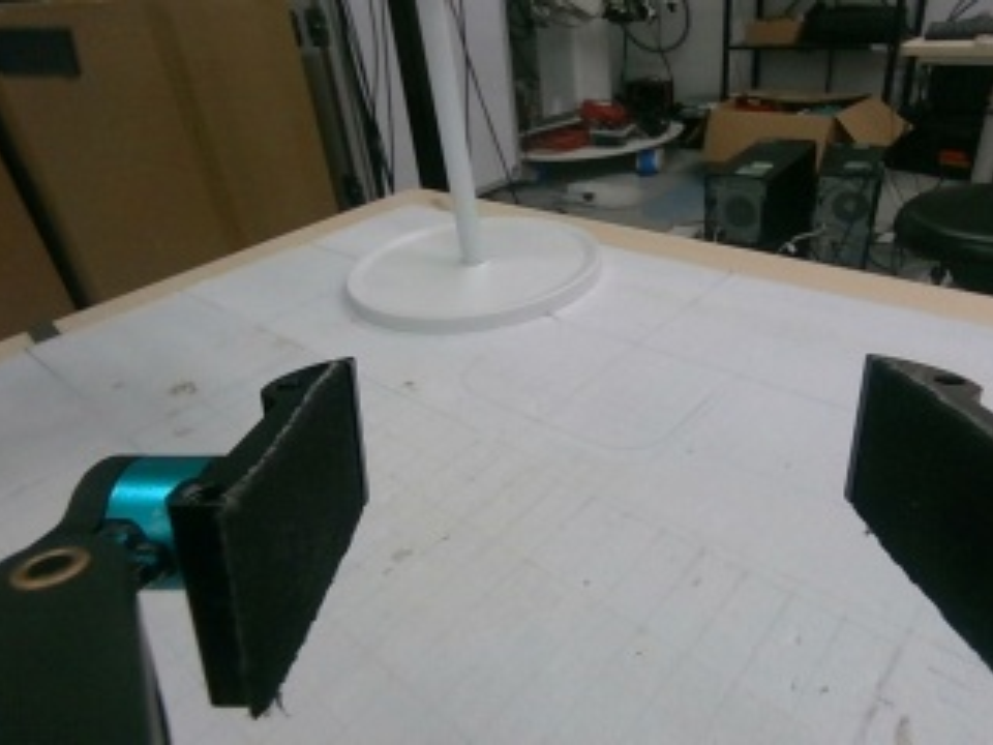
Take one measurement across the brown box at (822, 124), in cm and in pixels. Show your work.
Physical size ≈ 78.0 cm
Opposite edges: (708, 128), (903, 122)
Apparent size = sqrt((903 - 708)^2 + (128 - 122)^2) = 195 px
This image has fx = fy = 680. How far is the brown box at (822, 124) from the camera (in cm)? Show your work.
Distance = focal length * physical size / apparent size = 680 * 78.0 / 195 = 272.0 cm
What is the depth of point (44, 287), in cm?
161.8
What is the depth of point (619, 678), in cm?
24.0
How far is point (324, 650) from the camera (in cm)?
26.2
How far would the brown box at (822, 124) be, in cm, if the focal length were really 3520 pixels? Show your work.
Distance = focal length * physical size / apparent size = 3520 * 78.0 / 195 = 1408.0 cm
